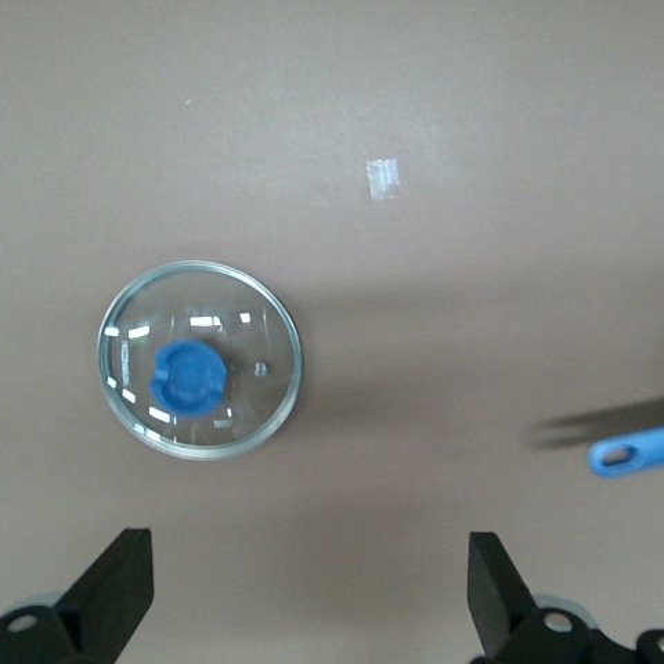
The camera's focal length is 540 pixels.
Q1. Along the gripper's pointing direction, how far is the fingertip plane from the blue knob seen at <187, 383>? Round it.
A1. approx. 26 cm

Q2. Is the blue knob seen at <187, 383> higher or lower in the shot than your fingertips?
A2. higher

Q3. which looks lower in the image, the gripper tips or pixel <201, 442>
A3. the gripper tips

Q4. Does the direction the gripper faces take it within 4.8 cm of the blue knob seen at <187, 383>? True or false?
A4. false

